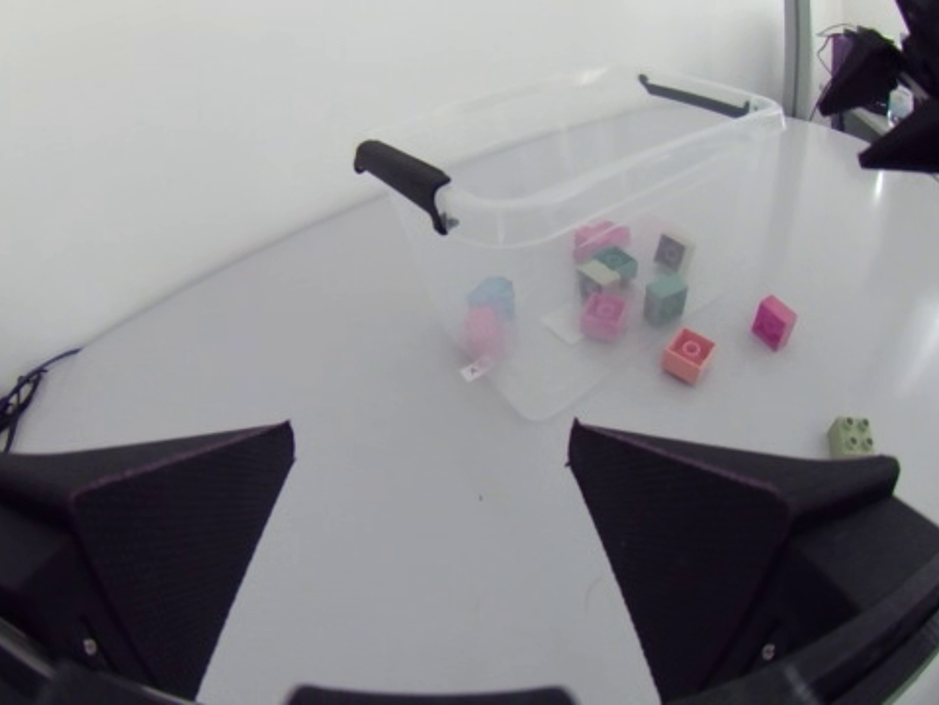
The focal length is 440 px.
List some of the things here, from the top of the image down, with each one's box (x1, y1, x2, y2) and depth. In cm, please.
1. clear plastic bin: [354, 69, 784, 419]; 16.5 cm
2. pink toy block: [573, 221, 632, 264]; 20.8 cm
3. teal toy block: [593, 247, 638, 284]; 23.7 cm
4. teal toy block: [577, 258, 622, 300]; 22.6 cm
5. teal toy block: [644, 274, 689, 327]; 28.8 cm
6. pink toy block: [581, 292, 626, 343]; 25.6 cm
7. pink toy block: [751, 296, 796, 351]; 27.4 cm
8. pink toy block: [466, 306, 505, 360]; 27.6 cm
9. pink toy block: [661, 327, 716, 384]; 28.0 cm

